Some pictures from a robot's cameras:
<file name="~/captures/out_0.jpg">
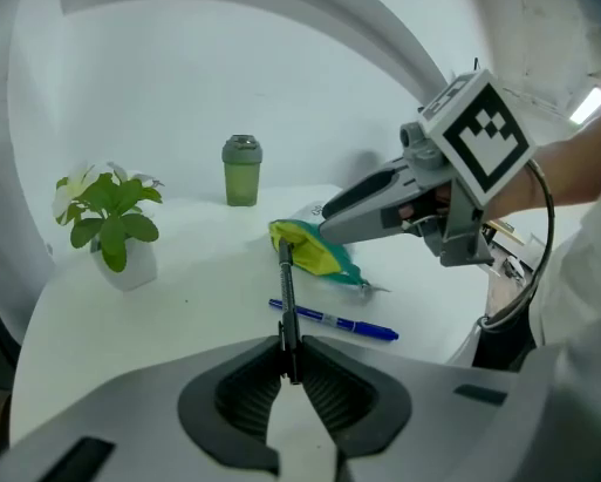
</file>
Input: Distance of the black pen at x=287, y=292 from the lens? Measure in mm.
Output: 134
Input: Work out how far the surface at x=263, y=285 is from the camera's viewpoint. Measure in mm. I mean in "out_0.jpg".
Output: 206
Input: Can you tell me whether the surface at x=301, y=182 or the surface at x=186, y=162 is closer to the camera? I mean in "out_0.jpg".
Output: surface at x=186, y=162
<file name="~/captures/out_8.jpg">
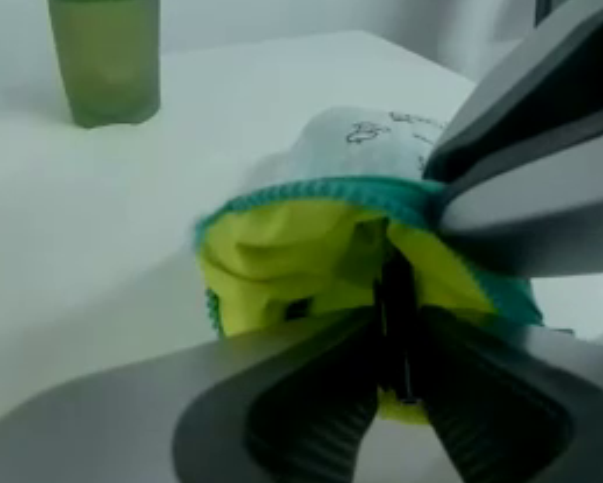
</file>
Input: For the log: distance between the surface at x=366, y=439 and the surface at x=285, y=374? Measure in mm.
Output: 82
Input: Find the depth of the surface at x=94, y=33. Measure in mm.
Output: 200
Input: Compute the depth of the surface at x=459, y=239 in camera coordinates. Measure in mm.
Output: 70
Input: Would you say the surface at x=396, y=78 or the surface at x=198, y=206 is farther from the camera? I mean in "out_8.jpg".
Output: surface at x=396, y=78
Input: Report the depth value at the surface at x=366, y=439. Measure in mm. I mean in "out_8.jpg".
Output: 135
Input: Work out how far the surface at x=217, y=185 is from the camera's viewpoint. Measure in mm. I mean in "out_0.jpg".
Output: 529
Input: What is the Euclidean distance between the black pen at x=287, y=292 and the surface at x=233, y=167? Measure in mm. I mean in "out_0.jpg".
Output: 308
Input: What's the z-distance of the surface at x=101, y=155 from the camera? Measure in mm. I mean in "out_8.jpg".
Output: 239
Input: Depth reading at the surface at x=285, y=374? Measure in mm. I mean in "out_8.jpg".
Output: 75
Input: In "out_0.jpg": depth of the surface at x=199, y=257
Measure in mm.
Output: 230
